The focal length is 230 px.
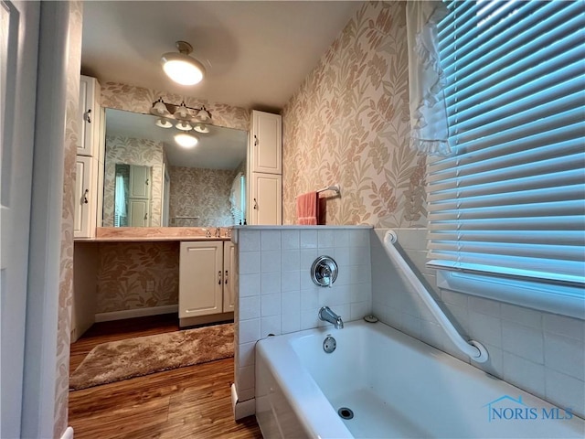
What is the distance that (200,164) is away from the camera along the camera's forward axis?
2.71 meters

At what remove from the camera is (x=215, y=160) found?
2.76m

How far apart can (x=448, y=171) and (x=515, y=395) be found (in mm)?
802

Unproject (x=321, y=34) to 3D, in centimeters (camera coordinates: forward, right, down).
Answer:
(176, 22, -144)

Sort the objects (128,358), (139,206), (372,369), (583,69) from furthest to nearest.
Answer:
1. (139,206)
2. (128,358)
3. (372,369)
4. (583,69)

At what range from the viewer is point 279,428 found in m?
0.80

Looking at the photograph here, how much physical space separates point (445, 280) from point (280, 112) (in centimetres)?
257

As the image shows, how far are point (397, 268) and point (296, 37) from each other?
6.10 ft

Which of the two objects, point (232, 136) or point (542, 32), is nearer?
point (542, 32)

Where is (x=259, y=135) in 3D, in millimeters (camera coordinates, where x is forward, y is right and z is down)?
(2676, -395, -990)

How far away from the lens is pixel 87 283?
83.0 inches

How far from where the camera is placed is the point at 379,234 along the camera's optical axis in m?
1.34

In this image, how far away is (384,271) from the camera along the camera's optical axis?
1.31 metres

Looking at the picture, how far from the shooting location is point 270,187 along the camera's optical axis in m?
2.71

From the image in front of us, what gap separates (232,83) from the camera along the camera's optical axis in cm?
230

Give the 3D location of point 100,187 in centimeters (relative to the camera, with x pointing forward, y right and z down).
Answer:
(221, -188, -32)

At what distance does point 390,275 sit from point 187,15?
7.10 feet

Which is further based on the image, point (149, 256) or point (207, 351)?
point (149, 256)

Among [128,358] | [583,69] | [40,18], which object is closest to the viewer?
[583,69]

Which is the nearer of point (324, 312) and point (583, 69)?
point (583, 69)

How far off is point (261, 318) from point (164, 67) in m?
2.06

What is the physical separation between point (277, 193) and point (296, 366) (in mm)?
2074

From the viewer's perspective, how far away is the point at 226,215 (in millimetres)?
2771
